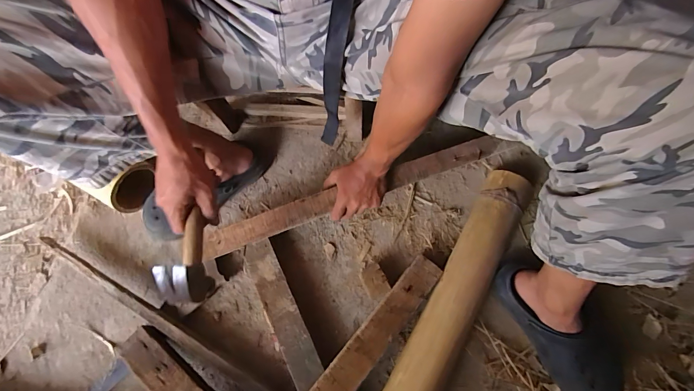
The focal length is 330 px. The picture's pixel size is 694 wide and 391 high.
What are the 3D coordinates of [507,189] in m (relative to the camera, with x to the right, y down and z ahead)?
(0.317, -0.012, 0.660)

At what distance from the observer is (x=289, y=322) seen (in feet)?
2.07

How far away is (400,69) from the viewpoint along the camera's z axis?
345mm

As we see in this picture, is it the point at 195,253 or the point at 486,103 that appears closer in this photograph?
the point at 486,103

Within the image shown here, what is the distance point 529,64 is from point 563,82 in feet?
0.11

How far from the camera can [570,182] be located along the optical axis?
363 millimetres

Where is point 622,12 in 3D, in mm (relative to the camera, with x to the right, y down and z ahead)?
(218, -145, 264)

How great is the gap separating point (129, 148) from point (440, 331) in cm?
59.1

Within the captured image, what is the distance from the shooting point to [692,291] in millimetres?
647

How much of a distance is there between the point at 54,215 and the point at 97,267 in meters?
0.19

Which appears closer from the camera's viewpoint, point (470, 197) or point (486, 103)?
point (486, 103)

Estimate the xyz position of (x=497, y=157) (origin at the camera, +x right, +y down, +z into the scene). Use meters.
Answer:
(0.330, -0.083, 0.730)

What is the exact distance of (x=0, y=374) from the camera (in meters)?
0.67

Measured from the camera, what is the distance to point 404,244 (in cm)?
69.6

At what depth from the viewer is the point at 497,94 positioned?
348 mm

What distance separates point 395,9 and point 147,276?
0.68 meters

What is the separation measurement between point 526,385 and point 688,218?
0.44 meters

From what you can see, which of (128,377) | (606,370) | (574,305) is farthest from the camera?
(128,377)

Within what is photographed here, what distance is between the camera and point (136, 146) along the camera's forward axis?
0.51 metres

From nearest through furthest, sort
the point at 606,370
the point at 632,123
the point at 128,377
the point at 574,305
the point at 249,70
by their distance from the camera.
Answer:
the point at 632,123
the point at 249,70
the point at 574,305
the point at 606,370
the point at 128,377

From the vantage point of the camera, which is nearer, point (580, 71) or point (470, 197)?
point (580, 71)

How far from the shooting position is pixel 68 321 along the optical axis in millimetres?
678

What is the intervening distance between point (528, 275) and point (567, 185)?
0.946ft
